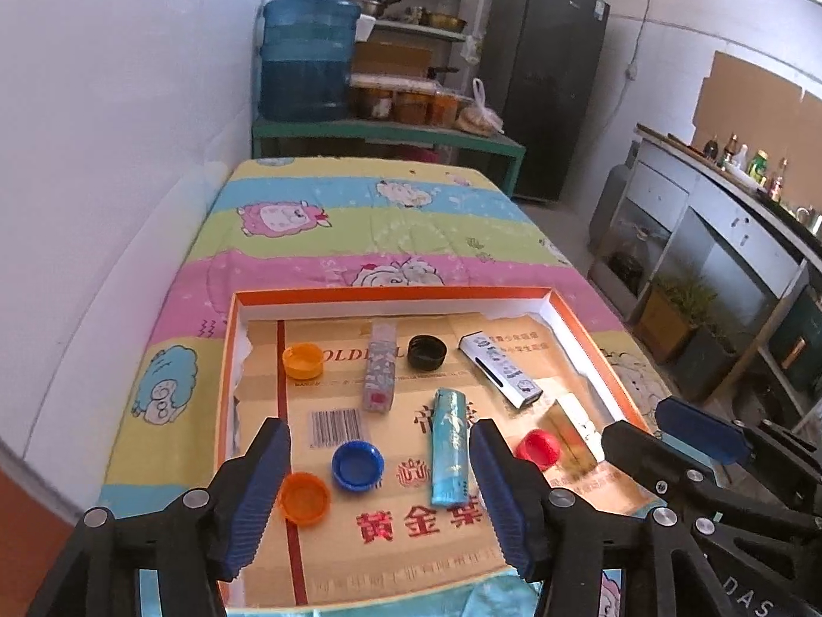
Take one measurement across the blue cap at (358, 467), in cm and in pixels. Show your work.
Actual span ≈ 3.1 cm
Endpoints: (331, 464), (384, 470)
Apparent span = √((384 - 331)² + (470 - 464)²) = 53 px
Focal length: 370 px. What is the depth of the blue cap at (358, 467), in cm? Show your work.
Depth = focal length · actual span / apparent span = 370 · 3.1 / 53 = 21.6 cm
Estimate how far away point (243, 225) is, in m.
0.425
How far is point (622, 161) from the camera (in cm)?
167.3
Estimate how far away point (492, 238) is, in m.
0.481
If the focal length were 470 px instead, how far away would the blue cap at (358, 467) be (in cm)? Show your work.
Depth = focal length · actual span / apparent span = 470 · 3.1 / 53 = 27.5 cm
